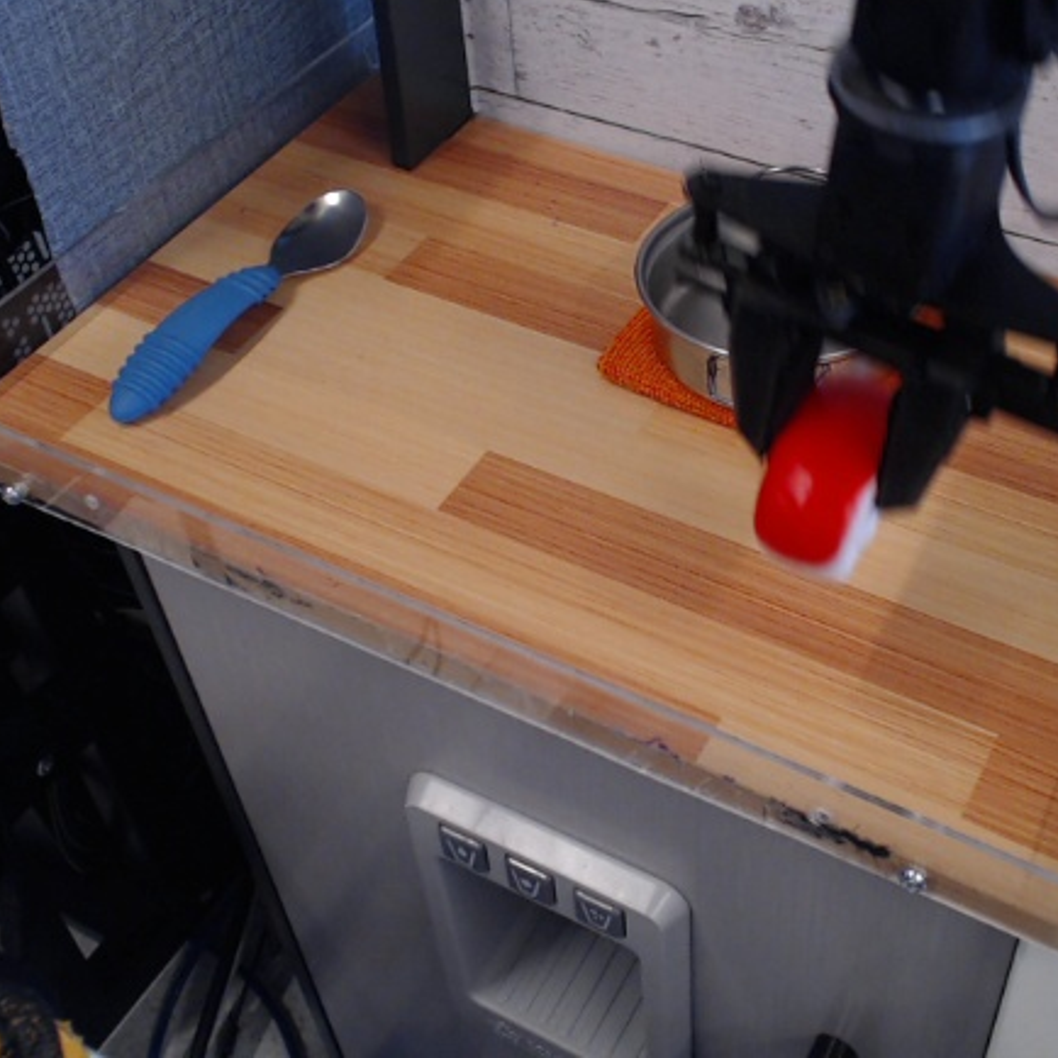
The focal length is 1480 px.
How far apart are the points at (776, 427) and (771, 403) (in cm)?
1.5
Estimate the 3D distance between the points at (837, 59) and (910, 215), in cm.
3.6
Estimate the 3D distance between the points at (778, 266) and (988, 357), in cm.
5.3
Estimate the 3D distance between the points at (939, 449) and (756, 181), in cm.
7.6
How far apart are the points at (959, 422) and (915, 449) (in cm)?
1.5
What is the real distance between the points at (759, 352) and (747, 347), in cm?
0.3
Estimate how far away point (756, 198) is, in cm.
34.4
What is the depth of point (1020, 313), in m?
0.320
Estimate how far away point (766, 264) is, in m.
0.347
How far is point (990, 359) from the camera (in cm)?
33.1
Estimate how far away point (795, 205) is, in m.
0.343
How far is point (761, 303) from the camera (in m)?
0.344
